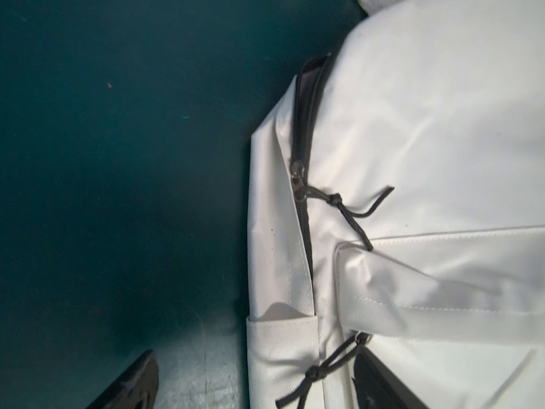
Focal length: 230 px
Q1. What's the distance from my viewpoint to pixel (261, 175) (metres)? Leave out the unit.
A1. 0.153

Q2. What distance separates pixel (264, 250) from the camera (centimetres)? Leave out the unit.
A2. 15.1

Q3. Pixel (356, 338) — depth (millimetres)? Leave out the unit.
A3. 165

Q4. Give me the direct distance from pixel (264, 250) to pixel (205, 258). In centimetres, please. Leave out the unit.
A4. 3.8

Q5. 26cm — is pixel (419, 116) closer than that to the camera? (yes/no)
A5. Yes

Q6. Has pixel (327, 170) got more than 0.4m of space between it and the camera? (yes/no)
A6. No

